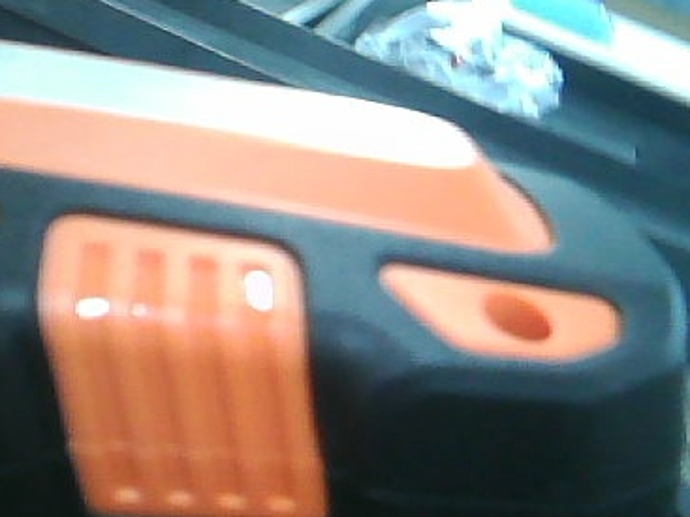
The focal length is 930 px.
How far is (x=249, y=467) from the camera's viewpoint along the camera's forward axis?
0.230ft

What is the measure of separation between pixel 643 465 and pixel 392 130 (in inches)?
1.55

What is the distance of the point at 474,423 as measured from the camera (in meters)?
0.067

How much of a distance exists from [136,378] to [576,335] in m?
0.033

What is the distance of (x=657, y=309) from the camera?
0.075m

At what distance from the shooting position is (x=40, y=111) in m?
0.082

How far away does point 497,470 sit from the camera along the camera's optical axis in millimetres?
69

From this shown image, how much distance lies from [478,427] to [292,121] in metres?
0.038

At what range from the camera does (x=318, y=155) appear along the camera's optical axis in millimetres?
83

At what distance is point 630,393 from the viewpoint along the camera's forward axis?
0.069m

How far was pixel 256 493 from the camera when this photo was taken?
71 millimetres

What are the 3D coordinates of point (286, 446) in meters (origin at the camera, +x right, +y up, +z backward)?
(-0.004, -0.014, -0.069)

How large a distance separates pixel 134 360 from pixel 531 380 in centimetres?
2.8

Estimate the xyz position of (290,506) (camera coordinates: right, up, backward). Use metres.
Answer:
(-0.004, -0.019, -0.072)

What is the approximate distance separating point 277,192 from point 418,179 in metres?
0.013

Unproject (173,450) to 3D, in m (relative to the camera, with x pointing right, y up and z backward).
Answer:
(-0.013, -0.014, -0.069)

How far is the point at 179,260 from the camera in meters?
0.069

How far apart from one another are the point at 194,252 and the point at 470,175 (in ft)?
0.094
